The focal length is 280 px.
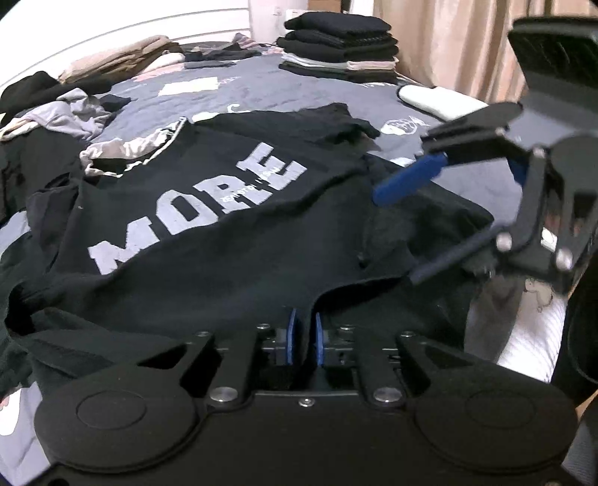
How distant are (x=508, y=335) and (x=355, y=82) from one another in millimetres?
778

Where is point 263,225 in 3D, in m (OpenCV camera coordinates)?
(-0.039, -0.019, 0.253)

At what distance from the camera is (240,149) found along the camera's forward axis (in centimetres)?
35.4

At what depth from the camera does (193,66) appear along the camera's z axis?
975mm

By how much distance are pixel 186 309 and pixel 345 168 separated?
0.237 meters

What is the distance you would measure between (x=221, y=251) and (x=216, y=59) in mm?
1294

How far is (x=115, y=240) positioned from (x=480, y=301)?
0.374 metres

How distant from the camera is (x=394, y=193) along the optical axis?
186 millimetres

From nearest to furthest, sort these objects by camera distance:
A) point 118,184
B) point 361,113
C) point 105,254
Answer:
point 105,254 < point 118,184 < point 361,113

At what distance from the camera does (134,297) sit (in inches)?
7.08

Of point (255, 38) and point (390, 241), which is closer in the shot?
point (390, 241)

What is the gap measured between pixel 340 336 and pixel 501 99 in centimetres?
163.0

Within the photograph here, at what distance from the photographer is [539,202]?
8.5 centimetres

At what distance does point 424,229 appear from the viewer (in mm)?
255

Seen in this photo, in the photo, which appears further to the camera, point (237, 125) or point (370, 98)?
point (370, 98)

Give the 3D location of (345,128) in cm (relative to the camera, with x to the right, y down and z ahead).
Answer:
(5.6, -16.9, 37.4)

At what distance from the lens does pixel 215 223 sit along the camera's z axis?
0.241 m

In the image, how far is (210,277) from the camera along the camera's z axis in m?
0.209

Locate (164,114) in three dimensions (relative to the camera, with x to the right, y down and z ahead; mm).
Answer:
(-321, -297, 522)

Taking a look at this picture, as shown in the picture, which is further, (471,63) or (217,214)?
(471,63)

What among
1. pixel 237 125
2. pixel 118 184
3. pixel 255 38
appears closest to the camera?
pixel 118 184

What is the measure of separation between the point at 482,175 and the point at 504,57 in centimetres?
124.3

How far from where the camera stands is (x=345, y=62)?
687mm
